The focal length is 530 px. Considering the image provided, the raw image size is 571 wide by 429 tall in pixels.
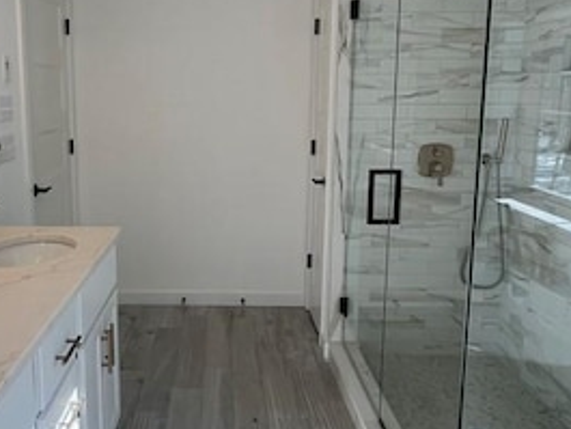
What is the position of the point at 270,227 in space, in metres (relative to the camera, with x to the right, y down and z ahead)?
(-0.15, 0.07, 3.59)

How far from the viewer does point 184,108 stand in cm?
334

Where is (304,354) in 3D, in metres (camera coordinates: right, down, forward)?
(0.07, 0.78, 3.10)

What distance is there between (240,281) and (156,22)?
181cm

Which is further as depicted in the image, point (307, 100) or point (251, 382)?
point (307, 100)

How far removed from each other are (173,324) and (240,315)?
0.46 metres

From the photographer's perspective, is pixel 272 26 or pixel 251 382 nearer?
pixel 251 382

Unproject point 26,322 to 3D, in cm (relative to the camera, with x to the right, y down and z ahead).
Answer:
(-63, 26, 121)

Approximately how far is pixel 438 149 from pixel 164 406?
1818 millimetres

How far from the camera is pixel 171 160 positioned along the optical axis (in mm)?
3413

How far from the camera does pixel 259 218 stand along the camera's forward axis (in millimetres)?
3572

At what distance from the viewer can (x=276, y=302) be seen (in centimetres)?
371

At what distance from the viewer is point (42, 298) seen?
1.35 m

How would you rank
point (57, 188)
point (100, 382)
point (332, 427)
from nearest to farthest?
point (100, 382) < point (332, 427) < point (57, 188)

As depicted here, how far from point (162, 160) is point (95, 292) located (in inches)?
68.4

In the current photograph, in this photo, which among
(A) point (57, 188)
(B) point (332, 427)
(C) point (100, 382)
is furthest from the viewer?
(A) point (57, 188)

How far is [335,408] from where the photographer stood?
2623mm

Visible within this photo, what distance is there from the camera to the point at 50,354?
1.32 metres

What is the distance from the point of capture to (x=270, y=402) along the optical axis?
8.59ft

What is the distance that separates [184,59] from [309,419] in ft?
7.23

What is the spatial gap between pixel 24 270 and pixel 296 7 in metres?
2.45

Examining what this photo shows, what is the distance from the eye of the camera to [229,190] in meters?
3.50

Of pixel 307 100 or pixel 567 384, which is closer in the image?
pixel 567 384
